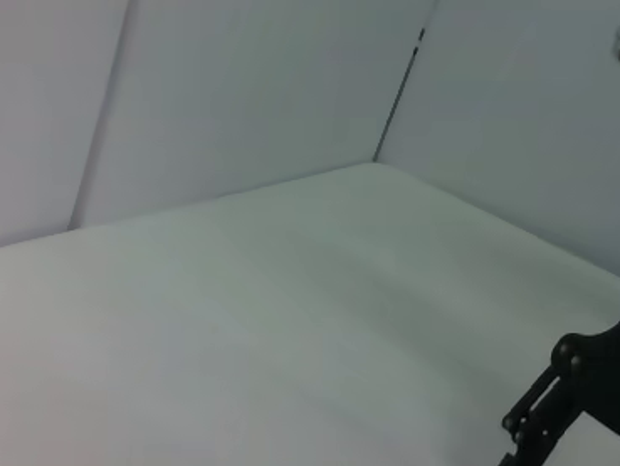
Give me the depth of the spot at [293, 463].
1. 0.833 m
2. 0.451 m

2.

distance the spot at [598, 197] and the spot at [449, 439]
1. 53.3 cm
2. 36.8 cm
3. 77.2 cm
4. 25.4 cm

2.

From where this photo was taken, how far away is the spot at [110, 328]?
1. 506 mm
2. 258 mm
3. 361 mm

1.

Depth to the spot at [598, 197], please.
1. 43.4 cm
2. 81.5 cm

2.

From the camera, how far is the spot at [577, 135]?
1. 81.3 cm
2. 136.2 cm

1.

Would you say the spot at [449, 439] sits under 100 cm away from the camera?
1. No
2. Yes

2.

